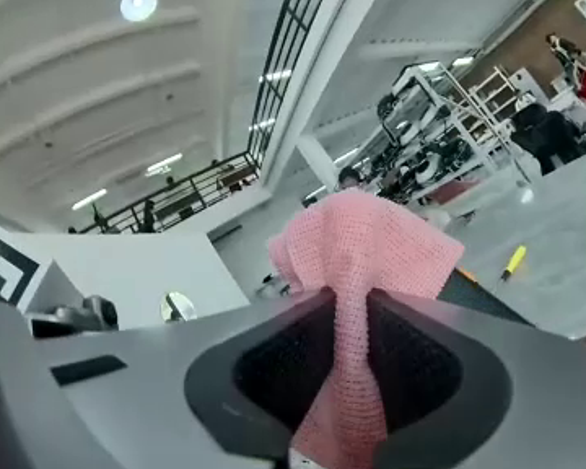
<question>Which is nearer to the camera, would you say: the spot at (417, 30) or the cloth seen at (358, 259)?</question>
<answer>the cloth seen at (358, 259)</answer>
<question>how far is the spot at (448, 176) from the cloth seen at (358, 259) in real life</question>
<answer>7.8 feet</answer>
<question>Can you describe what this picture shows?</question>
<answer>A gripper holds a pink cloth between its dark fingertips in a tilted view of a large workshop-like room with light-coloured tables, a metal rack of equipment and a railed upper level.</answer>
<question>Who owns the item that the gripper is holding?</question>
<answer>The photo gives no way to tell who owns it.</answer>
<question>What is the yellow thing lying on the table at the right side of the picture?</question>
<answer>It looks like a screwdriver or similar hand tool with a yellow and black handle.</answer>
